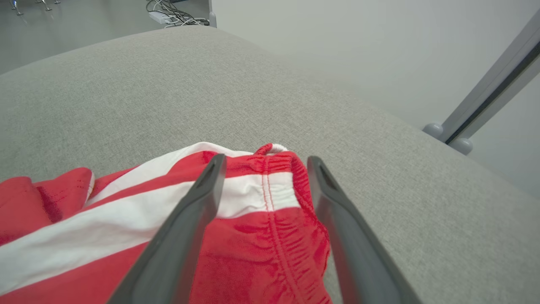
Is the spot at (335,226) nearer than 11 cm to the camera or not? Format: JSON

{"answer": true}

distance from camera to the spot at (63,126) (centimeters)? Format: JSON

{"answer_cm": 21.9}

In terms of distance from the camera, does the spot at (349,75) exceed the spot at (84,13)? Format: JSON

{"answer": false}

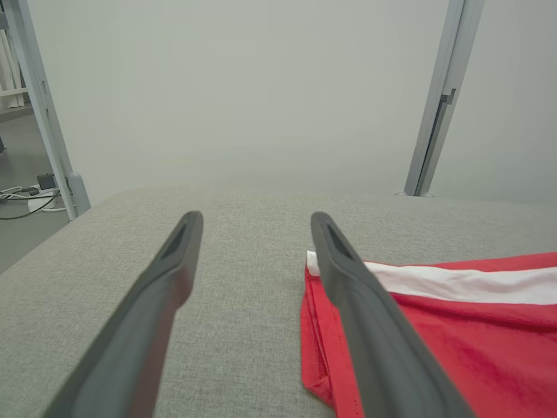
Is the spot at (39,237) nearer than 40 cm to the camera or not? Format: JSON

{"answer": false}

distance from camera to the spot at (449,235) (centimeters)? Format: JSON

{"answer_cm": 36.0}

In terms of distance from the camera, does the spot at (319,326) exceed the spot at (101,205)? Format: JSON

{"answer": false}

